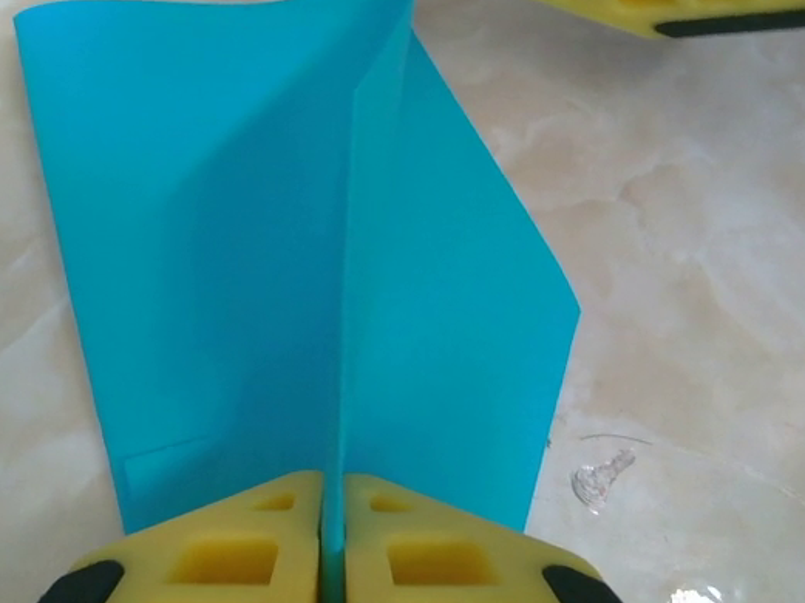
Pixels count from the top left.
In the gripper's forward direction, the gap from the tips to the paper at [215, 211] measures 4.5 cm.
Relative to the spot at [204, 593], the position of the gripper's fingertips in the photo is higher.
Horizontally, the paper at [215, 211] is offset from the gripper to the left.
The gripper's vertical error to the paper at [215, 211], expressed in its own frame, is 3.1 cm up.
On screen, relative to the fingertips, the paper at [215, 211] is higher.
